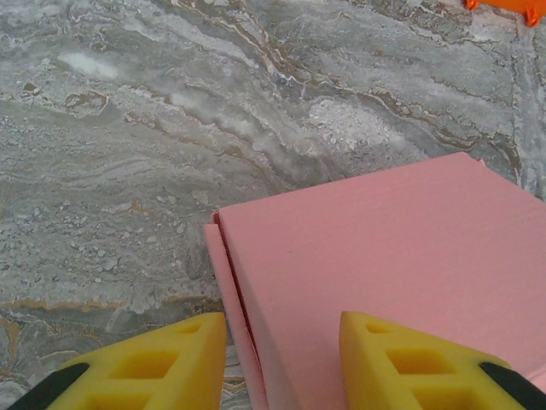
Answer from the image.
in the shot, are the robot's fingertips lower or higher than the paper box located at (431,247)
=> In the shot, the robot's fingertips appear lower than the paper box located at (431,247).
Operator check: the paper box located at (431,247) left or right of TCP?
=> Right, judging by the image.
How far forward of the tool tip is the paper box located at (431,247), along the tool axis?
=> It's 5.0 centimeters.
